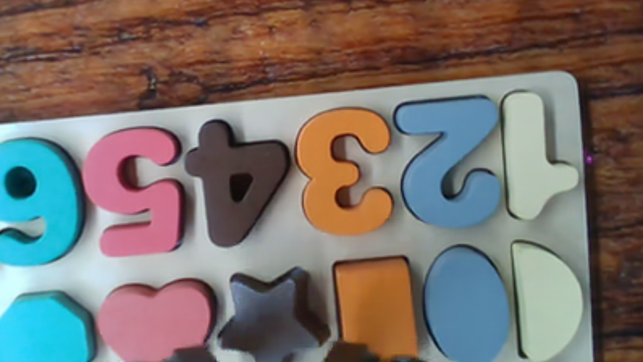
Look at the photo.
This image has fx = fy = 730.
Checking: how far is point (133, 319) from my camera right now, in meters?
0.259 meters.
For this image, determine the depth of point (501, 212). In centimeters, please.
26.8 centimeters.
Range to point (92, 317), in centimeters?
26.5 centimeters.
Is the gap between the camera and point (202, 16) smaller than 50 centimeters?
Yes.
